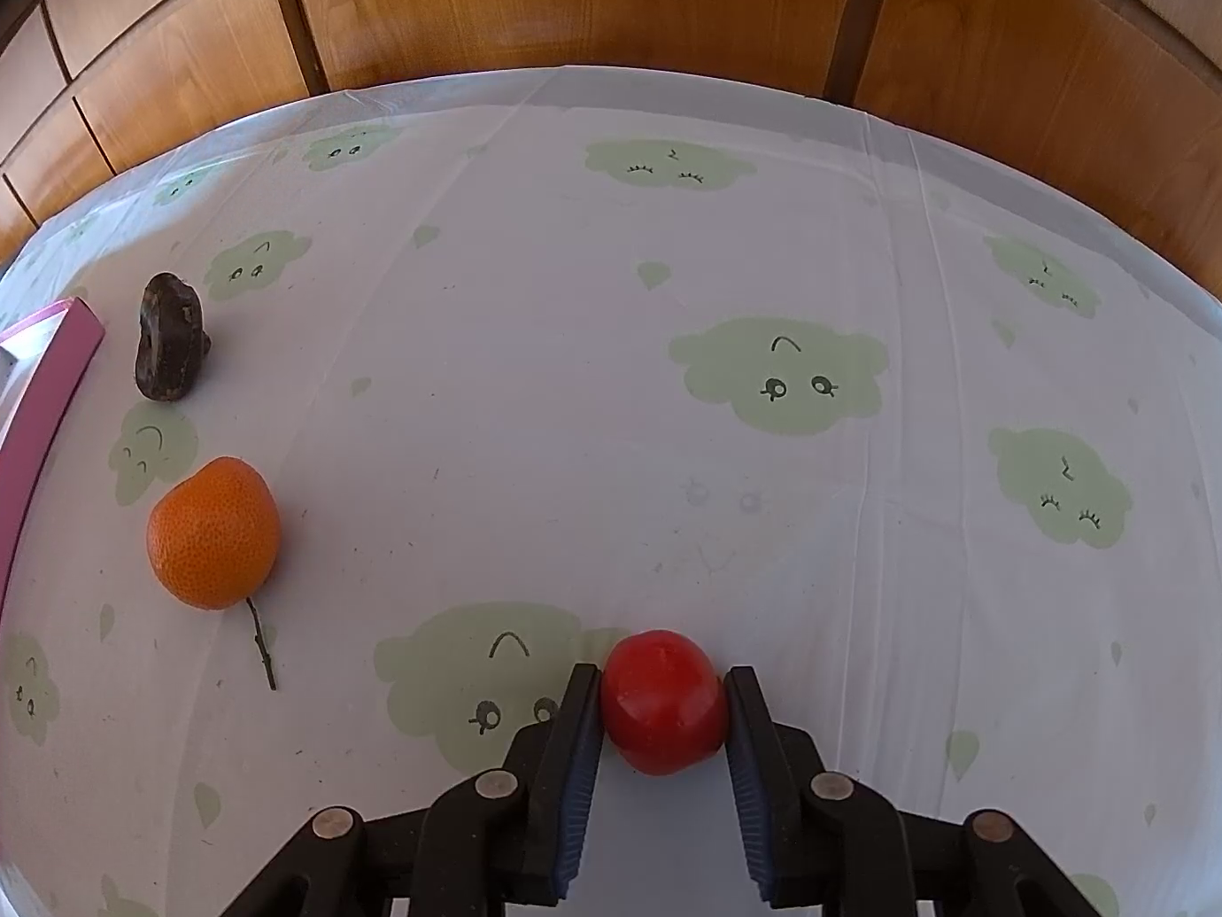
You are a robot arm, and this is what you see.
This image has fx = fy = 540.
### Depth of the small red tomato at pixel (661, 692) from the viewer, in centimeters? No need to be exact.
11 centimeters

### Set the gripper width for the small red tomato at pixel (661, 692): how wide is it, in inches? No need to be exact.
1 inch

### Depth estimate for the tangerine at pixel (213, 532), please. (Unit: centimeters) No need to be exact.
10 centimeters

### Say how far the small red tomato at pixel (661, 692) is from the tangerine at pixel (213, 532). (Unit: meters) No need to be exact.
0.12 meters

